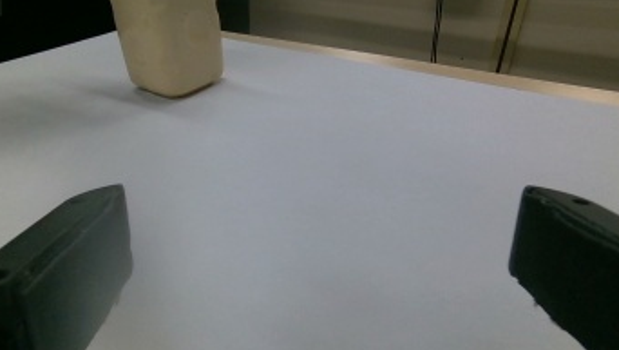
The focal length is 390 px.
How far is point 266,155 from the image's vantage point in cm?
29.7

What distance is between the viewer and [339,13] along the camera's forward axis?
60.54 inches

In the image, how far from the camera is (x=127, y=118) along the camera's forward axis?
35.0 centimetres

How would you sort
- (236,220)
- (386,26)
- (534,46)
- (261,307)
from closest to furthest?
(261,307), (236,220), (534,46), (386,26)

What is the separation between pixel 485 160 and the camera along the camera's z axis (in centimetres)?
28.8

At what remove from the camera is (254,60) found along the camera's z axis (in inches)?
18.92

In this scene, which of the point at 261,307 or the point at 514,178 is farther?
the point at 514,178

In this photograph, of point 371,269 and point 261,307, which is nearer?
point 261,307

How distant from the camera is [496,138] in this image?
31.3 centimetres

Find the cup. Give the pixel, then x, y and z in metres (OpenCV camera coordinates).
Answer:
(165, 31), at (-0.130, -0.130, 0.346)

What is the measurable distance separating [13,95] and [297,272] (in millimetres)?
396

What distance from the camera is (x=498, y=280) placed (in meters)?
0.197

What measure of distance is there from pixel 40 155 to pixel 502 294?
33.1cm

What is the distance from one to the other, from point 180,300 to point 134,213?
8.0 centimetres

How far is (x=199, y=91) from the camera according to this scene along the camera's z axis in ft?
1.321

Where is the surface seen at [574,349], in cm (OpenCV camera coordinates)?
(10.8, 7.1, 16.8)

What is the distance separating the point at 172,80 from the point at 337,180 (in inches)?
8.10

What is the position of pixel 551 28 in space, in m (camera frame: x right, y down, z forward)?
(0.756, -0.462, 1.276)
